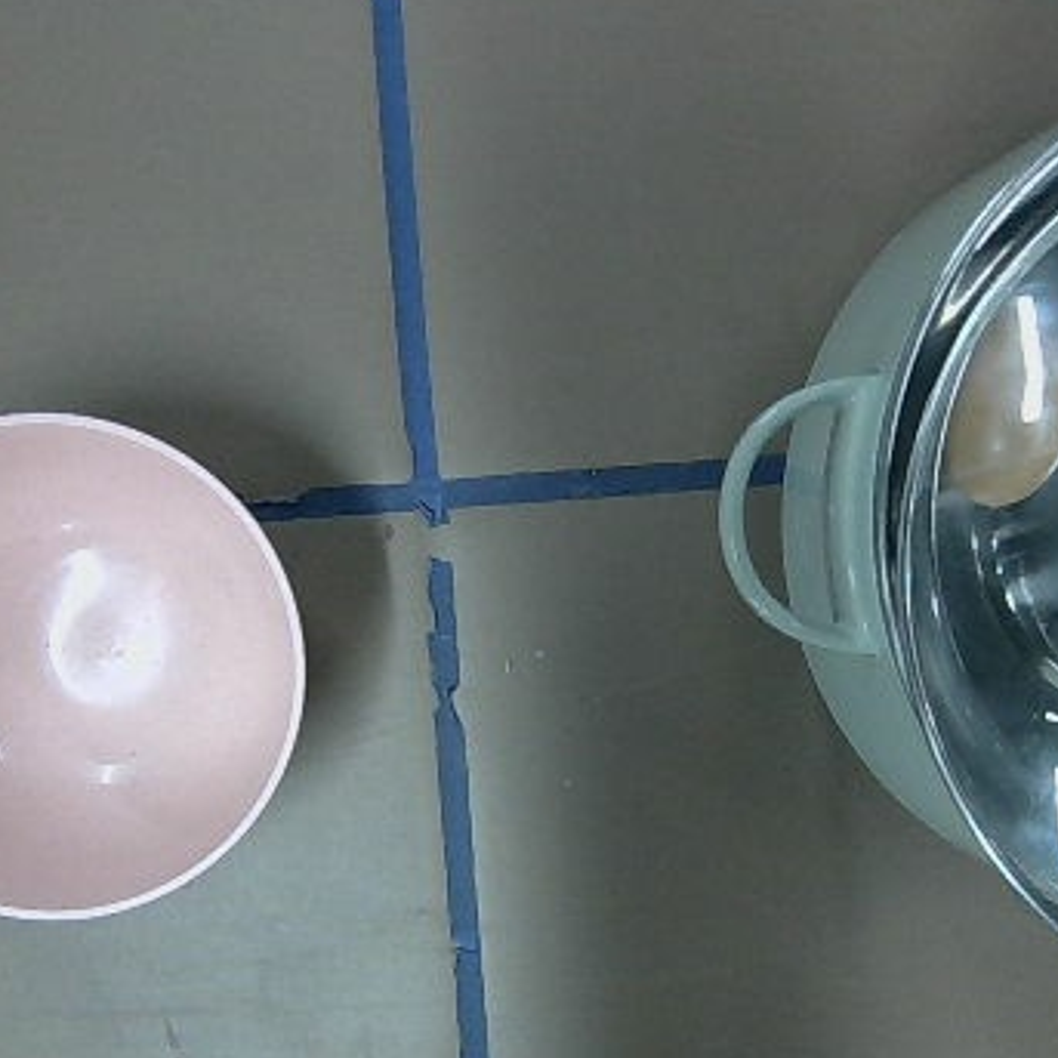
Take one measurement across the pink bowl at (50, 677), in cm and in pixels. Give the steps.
Physical size ≈ 14.8 cm
Edge pixels: (47, 414), (47, 917)
Apparent size = 917 − 414 = 503 px
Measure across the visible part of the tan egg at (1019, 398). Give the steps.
Physical size ≈ 5.6 cm
Edge pixels: (984, 505), (1044, 326)
Apparent size = √((1044 − 984)² + (505 − 326)²) = 189 px
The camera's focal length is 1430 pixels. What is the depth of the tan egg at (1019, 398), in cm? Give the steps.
Depth = focal length × physical size ÷ apparent size = 1430 × 5.6 ÷ 189 = 42.4 cm
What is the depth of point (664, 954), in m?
0.50
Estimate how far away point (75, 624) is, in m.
0.47
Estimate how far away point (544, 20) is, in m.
0.47
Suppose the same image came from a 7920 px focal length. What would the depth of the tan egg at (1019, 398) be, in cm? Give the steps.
Depth = focal length × physical size ÷ apparent size = 7920 × 5.6 ÷ 189 = 234.7 cm
